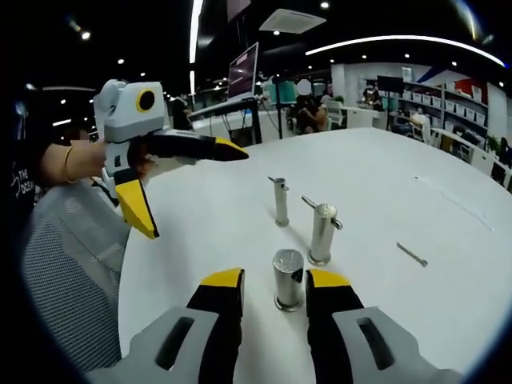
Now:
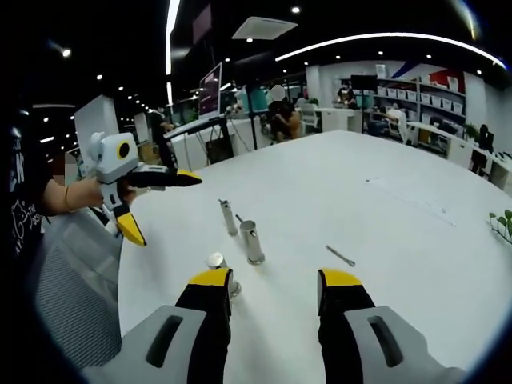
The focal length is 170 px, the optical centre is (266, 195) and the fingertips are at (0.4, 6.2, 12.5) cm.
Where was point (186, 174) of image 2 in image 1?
[228, 144]
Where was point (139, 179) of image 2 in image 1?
[162, 146]
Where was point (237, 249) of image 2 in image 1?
[289, 244]
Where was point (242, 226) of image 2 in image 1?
[317, 210]
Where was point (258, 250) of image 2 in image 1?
[327, 247]
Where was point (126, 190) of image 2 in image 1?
[141, 159]
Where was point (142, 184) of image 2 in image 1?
[165, 153]
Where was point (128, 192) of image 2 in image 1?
[144, 161]
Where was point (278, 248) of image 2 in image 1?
[343, 245]
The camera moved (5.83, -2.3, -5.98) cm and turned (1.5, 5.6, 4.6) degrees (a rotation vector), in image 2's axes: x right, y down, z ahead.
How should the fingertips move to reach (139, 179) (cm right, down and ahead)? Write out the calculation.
Match in image 1: (162, 146)
Lens distortion: too large to triangulate
Estimated depth ≈ 22.6 cm
Right of the camera ≈ -21.3 cm
Down from the camera ≈ -2.7 cm
Offset = (right, down, depth) − fingertips = (-21.3, -2.7, 22.6) − (0.4, 6.2, 12.5) = (-21.7, -8.9, 10.1) cm
If I closed now, would that point be between the fingertips? no
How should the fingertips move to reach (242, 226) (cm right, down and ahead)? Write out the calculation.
Match in image 1: (317, 210)
Lens distortion: small
Without the rotation = (317, 210) rotated by (-1.5, -5.6, -4.6) degrees = (301, 211)
Disparity in x = 301 − 242 = 59 px
Pixels from centre = 301 − 266 = 35 px
Depth = (focal length × move right − pixels from centre × move ahead) / disparity = (170 × 5.83 − 35 × (-5.98)) / 59 = (991.1 − (-209.3)) / 59 = 1200.4 / 59 = 20.3 cm
Right of the camera = (x − centre x) × depth / focal length = (242 − 266) × 20.3 / 170 = -2.9 cm
Down from the camera = (y − centre y) × depth / focal length = (226 − 195) × 20.3 / 170 = 3.7 cm
Offset = (right, down, depth) − fingertips = (-2.9, 3.7, 20.3) − (0.4, 6.2, 12.5) = (-3.3, -2.5, 7.8) cm
If I closed now, would that point be between the fingertips? no
